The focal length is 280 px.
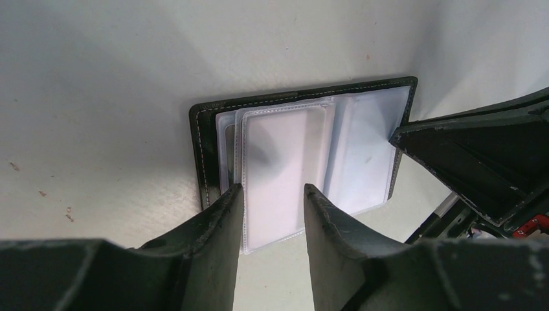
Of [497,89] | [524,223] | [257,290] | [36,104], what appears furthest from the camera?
[497,89]

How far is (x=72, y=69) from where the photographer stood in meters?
0.10

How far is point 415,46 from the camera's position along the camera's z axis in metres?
0.18

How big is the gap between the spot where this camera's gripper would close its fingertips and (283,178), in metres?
0.02

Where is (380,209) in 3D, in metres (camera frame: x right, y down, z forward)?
(0.095, 0.048, 0.254)

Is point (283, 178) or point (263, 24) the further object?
point (283, 178)

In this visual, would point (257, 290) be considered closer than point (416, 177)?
Yes

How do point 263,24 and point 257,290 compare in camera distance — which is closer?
point 263,24

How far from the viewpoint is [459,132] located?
0.548ft

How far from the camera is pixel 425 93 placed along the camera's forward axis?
0.683ft

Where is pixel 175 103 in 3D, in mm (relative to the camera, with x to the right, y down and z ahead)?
(-46, -24, 126)

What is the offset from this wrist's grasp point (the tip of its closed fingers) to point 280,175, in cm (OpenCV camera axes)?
(0.4, -0.7, 1.5)

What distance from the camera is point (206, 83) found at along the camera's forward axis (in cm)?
12.9

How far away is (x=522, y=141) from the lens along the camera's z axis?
147 millimetres

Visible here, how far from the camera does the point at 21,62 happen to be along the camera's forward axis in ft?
0.31

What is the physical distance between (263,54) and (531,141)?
0.15 metres

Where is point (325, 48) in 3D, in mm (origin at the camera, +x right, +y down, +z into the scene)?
(27, -58, 150)

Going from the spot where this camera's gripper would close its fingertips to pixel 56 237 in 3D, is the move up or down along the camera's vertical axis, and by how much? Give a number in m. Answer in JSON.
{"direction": "down", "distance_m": 0.021}

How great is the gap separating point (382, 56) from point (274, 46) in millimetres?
76

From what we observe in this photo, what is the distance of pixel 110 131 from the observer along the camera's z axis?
118 mm

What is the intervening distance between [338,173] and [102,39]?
149 millimetres

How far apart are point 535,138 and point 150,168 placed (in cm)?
19.6

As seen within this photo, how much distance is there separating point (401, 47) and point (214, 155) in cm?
13.6

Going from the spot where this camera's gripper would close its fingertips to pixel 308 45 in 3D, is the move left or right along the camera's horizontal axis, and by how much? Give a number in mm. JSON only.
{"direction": "right", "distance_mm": 18}

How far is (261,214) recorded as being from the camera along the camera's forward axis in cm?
16.9

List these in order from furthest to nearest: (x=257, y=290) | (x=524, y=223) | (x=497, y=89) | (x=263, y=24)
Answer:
(x=497, y=89)
(x=257, y=290)
(x=524, y=223)
(x=263, y=24)

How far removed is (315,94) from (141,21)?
9.2 centimetres
